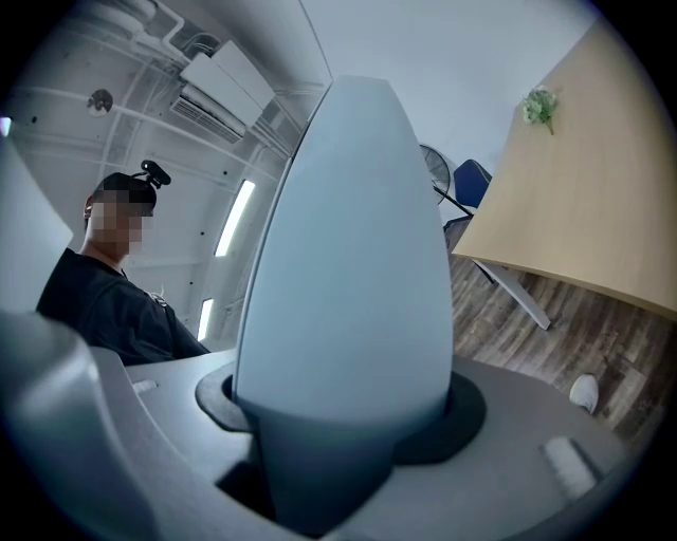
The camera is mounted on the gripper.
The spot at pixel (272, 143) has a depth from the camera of 282 cm.
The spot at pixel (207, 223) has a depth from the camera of 283 cm.
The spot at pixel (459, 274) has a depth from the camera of 224 cm.
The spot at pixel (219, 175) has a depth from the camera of 253 cm.
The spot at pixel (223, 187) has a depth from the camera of 274 cm.
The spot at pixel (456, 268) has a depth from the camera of 242 cm.
